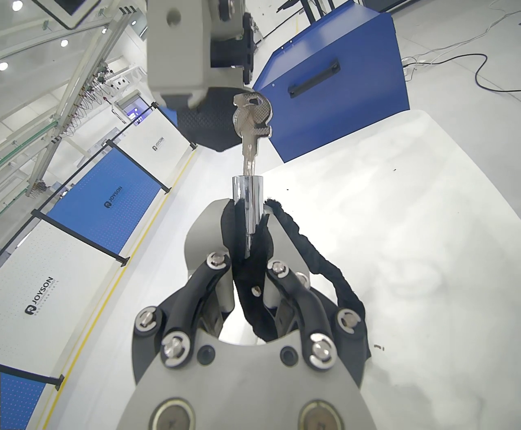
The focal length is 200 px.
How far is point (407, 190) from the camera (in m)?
0.34
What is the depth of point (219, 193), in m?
2.24
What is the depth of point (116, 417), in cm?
117.9
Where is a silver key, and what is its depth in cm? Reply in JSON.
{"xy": [252, 115], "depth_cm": 11.0}
